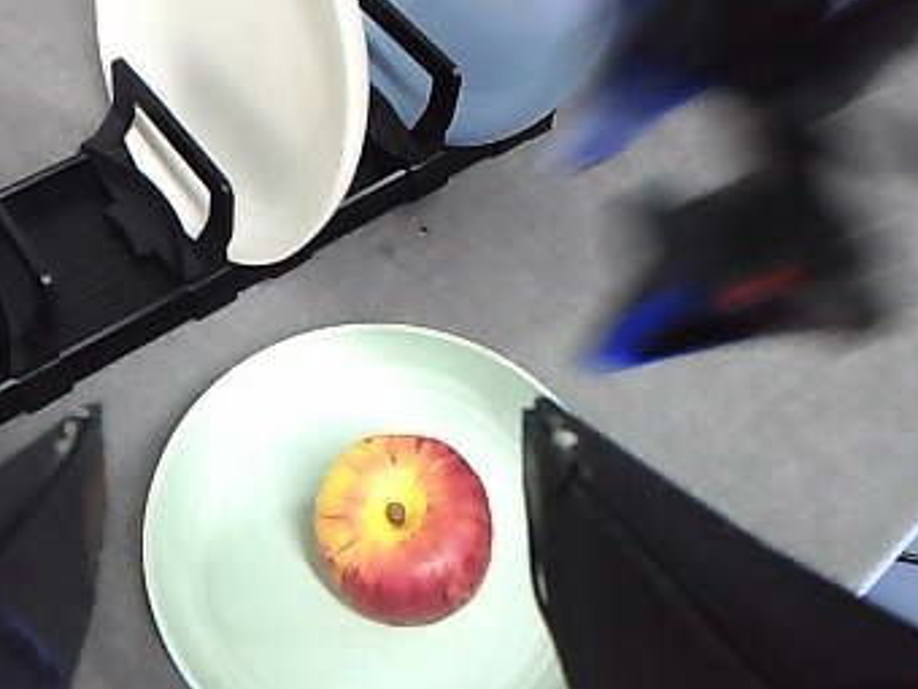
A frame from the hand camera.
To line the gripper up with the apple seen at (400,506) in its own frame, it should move 0.032 meters right and 0.204 meters down.
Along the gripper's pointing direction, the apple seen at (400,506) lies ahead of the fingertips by 0.284 meters.
